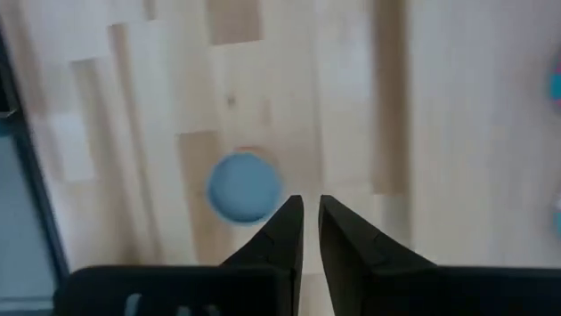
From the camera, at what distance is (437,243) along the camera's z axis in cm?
23.4

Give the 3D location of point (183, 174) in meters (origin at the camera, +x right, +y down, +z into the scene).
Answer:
(-0.094, 0.016, 0.282)

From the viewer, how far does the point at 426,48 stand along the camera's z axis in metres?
0.20

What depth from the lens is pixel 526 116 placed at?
0.683ft

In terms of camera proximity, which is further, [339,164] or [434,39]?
[339,164]

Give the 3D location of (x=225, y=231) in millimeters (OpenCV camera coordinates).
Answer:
(-55, 74, 293)

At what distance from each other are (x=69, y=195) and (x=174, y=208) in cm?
10.9

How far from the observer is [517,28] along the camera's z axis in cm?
19.7

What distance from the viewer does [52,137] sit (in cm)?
28.3

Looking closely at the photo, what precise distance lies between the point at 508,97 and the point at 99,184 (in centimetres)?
36.3

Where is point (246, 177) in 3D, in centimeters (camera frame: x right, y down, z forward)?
(-2.9, 1.7, 25.0)

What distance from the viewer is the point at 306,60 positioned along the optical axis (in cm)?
25.2

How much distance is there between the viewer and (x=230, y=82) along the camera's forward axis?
0.855 feet

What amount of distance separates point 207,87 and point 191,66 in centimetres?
2.3

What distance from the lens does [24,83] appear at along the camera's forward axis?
273 mm

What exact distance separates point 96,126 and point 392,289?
30.4 centimetres

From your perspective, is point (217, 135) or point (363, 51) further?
point (217, 135)

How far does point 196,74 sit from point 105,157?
0.12 meters

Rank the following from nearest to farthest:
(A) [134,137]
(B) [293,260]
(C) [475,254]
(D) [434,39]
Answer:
(B) [293,260] < (D) [434,39] < (C) [475,254] < (A) [134,137]

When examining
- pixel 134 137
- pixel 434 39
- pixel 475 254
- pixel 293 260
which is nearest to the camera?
pixel 293 260

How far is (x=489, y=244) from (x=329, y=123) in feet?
0.54

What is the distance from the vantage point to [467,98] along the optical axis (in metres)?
0.21

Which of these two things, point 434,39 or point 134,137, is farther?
point 134,137
